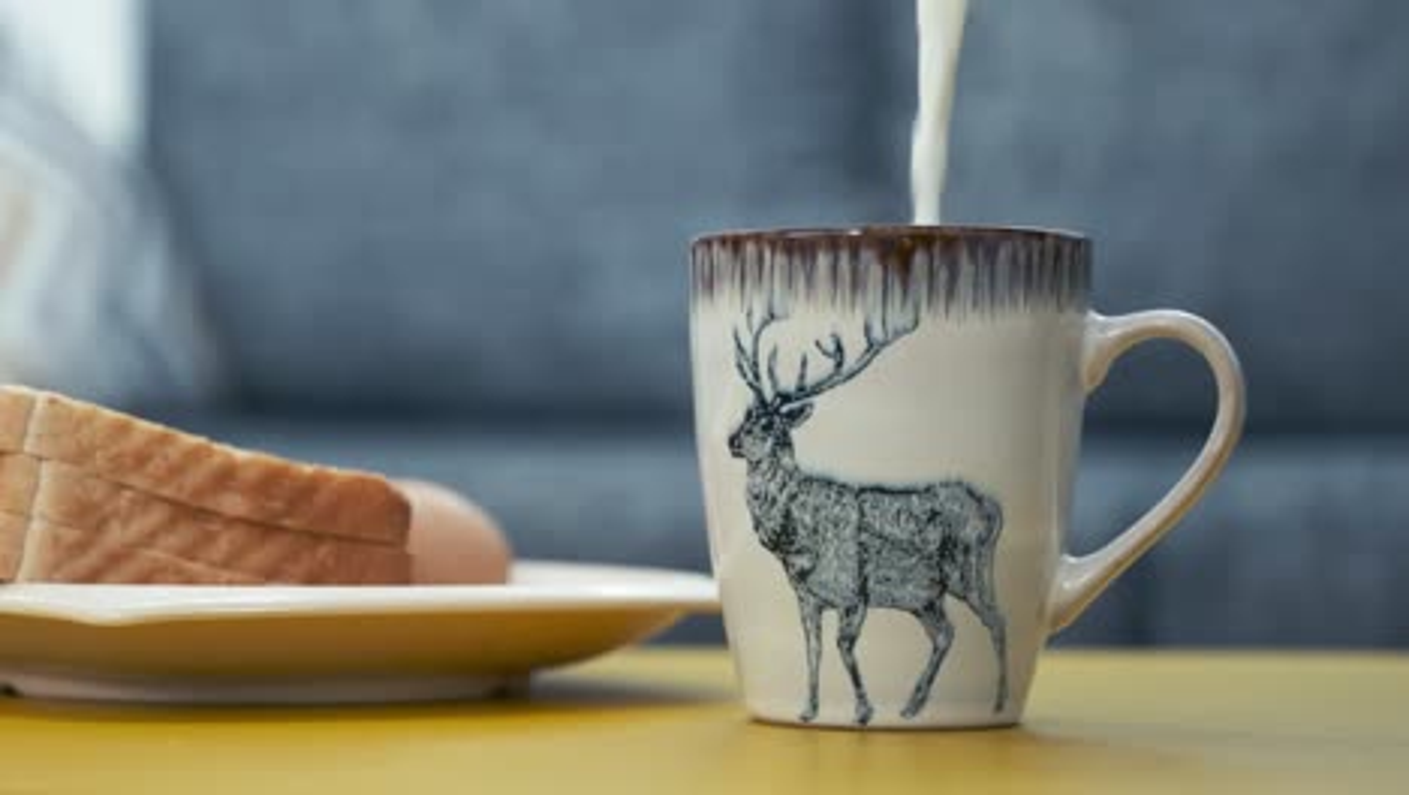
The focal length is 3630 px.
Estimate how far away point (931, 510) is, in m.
0.796
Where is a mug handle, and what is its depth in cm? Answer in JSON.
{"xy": [1190, 483], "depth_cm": 82.0}
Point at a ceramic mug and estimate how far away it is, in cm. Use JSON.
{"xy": [907, 462], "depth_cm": 79.6}
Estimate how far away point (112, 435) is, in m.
0.859
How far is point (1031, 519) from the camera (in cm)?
81.0
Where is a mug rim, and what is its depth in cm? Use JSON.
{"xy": [889, 233], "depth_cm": 79.0}
